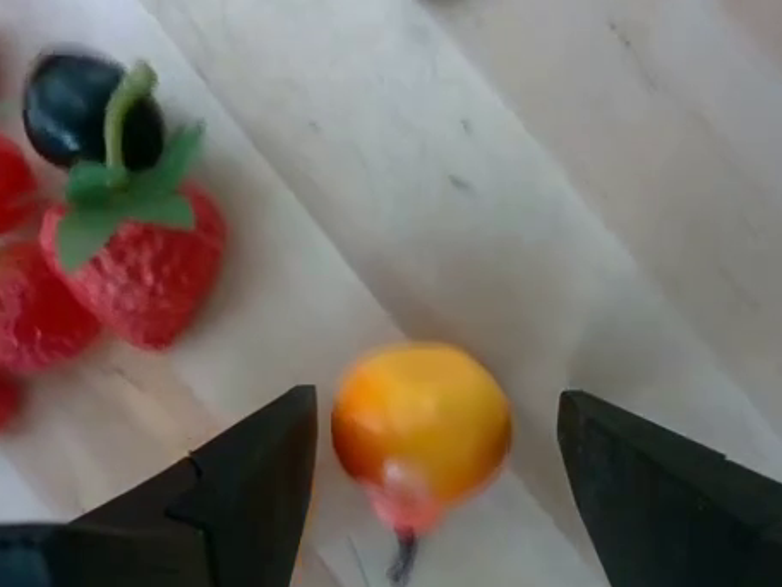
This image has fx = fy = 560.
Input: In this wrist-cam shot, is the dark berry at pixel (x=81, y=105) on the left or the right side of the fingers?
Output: left
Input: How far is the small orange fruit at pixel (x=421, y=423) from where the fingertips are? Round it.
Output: 2 centimetres
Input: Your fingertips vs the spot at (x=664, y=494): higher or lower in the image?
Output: higher
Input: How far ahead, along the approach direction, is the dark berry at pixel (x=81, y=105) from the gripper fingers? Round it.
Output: 1 centimetre
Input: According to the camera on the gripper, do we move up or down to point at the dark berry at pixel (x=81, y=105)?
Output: up
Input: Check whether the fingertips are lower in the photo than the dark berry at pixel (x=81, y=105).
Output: yes
